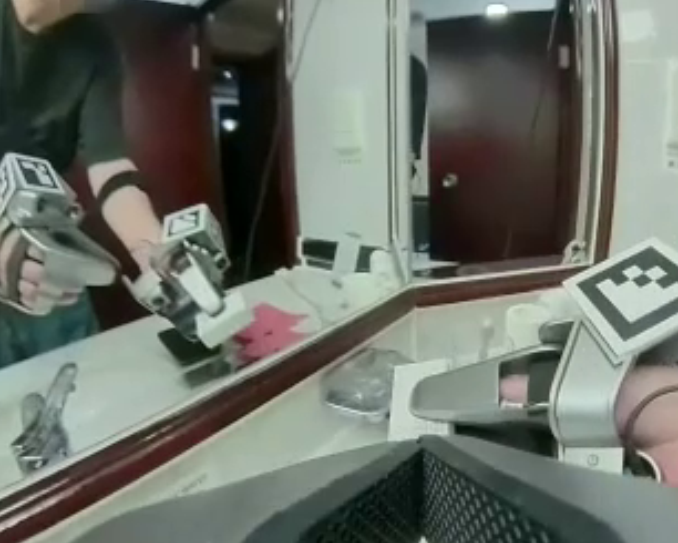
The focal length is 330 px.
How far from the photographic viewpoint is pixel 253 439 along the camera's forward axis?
28.8cm

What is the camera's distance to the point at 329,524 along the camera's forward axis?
0.214 feet

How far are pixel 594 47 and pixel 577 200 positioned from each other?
28.1 cm

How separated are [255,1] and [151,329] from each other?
129.4 centimetres

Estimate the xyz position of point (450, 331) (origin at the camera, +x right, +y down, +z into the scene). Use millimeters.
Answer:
(163, 90, 471)

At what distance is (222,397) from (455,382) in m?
0.189

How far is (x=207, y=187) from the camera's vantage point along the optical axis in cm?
153.8

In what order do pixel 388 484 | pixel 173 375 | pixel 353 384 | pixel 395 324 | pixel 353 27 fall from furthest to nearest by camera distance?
pixel 353 27
pixel 173 375
pixel 395 324
pixel 353 384
pixel 388 484

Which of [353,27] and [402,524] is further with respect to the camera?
[353,27]

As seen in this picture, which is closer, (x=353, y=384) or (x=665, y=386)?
(x=665, y=386)

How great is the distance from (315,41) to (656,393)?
40.08 inches

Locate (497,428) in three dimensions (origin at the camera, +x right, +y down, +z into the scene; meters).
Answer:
(0.078, 0.082, 0.148)

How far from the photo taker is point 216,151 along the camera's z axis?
1.533 metres

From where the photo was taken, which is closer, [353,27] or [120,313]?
[353,27]

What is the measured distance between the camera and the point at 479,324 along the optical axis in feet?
1.533

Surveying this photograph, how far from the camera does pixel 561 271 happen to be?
0.476m

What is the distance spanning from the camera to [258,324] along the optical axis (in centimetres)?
67.8

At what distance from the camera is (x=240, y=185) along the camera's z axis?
5.321ft

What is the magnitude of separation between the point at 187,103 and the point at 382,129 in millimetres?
1087

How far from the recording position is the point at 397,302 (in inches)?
17.10

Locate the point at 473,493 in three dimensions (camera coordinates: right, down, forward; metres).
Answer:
(0.032, 0.059, 0.073)

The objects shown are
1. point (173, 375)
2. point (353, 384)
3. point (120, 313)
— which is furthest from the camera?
point (120, 313)

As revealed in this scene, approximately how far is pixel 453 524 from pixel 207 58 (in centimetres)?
180.0
